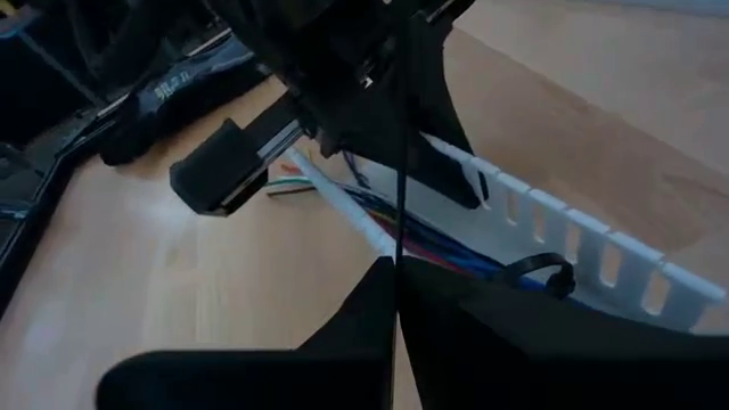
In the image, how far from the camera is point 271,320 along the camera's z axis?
7.45 inches

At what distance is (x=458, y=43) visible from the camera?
268 millimetres

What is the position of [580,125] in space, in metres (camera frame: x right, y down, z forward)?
(0.105, -0.040, 0.180)

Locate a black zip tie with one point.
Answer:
[534, 264]

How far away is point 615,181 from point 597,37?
108 millimetres

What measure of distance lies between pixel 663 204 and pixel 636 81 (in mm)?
76

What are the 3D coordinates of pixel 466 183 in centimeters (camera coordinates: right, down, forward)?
(4.6, -1.1, 17.1)

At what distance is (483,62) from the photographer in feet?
0.795

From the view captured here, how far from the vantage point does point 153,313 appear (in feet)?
0.761

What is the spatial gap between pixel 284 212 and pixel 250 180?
71 mm

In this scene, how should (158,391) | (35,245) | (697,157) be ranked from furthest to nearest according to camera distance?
(35,245), (697,157), (158,391)

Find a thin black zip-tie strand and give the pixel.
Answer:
(396, 246)

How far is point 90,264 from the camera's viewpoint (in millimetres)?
304

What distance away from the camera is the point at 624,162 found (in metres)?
0.159

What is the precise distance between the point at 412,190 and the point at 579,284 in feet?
0.307

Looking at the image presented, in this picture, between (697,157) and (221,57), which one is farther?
(221,57)

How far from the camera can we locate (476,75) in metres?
0.237

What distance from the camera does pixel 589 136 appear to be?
17.4 cm

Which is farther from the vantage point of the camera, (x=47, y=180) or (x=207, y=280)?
(x=47, y=180)
